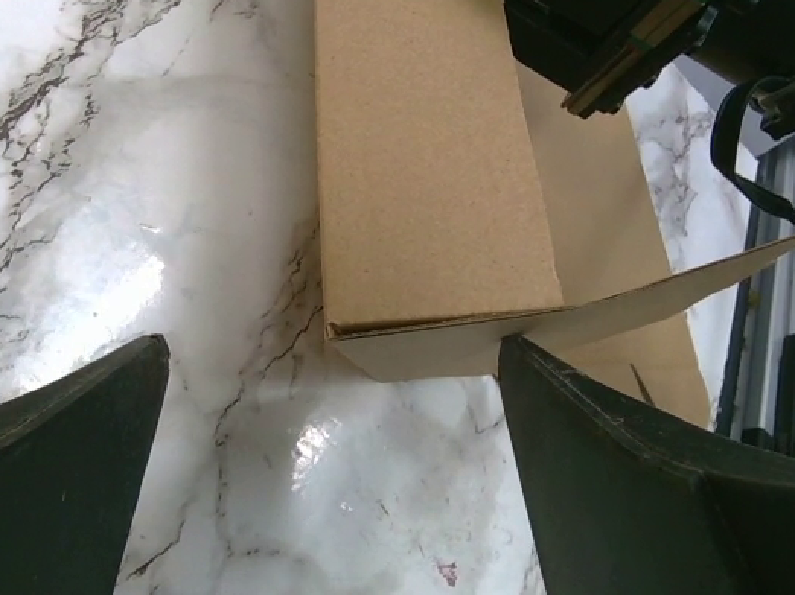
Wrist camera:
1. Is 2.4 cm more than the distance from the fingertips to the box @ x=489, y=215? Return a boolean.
False
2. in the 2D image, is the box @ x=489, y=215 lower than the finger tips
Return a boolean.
False
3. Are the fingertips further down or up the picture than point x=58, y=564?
Up
